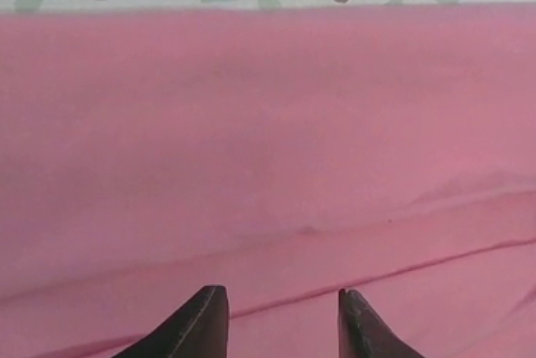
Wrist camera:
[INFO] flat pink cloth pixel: (276, 125)
